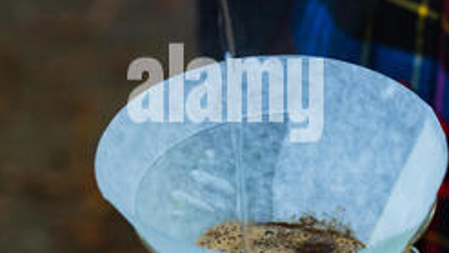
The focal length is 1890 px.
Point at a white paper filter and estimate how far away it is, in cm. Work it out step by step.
Position in the image: (282, 173)
Edge pixels: (97, 177), (446, 166)
Span in pixels = √((446 − 97)² + (177 − 166)²) = 349 px
True span ≈ 15.7 cm
Depth = focal length × true span / span in pixels = 1890 × 15.7 / 349 = 85.0 cm
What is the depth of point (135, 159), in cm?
83.8
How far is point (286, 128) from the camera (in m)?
0.878
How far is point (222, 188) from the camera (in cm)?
88.8
